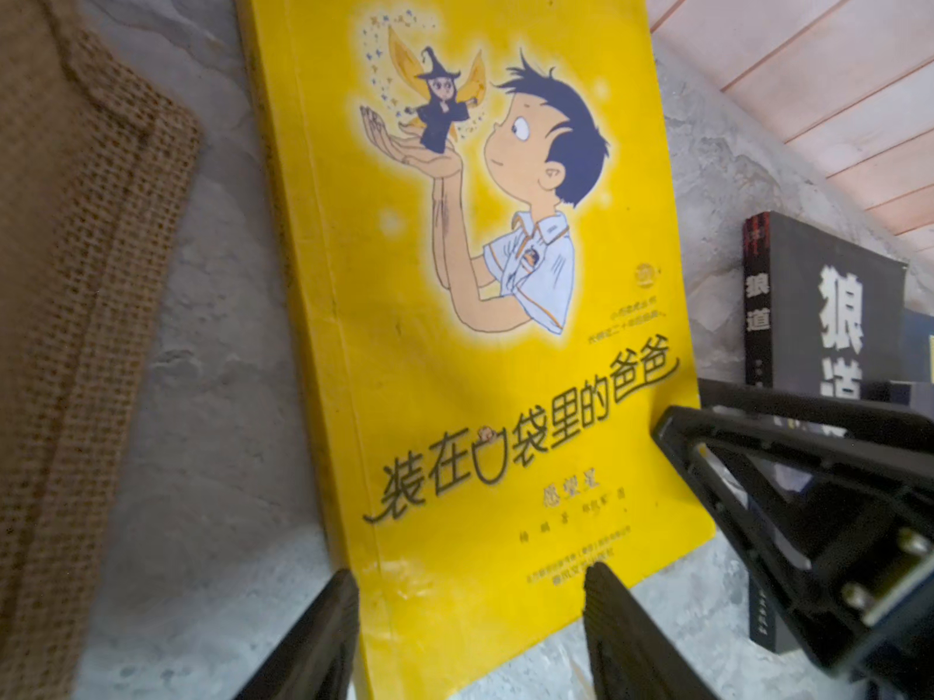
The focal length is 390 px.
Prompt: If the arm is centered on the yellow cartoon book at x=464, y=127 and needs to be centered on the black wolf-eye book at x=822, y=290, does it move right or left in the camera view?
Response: Right

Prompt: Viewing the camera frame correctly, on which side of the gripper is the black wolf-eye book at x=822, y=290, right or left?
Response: Right

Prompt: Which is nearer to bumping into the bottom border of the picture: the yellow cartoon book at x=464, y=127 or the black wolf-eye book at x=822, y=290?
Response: The black wolf-eye book

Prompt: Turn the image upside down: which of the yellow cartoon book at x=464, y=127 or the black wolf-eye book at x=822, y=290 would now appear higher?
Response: The black wolf-eye book

